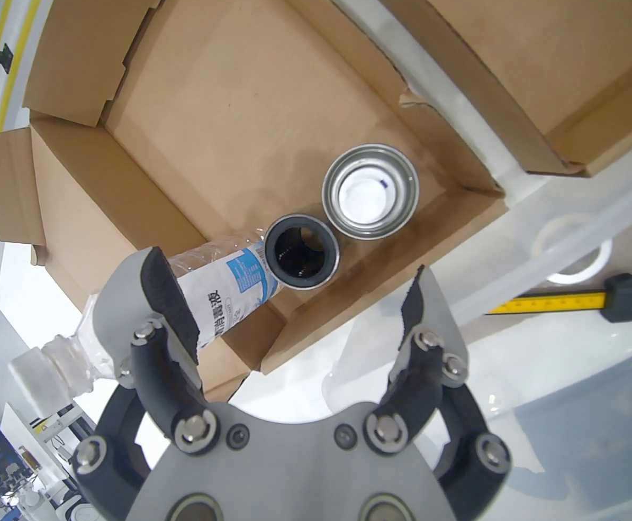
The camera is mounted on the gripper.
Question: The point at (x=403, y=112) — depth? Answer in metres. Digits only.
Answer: 0.168

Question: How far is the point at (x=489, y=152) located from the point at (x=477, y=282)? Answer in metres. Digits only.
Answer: 0.098

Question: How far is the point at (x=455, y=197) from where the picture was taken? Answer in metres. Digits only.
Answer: 0.178

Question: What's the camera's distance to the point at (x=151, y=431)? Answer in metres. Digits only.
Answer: 0.433

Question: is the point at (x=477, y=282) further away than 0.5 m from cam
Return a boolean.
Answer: false

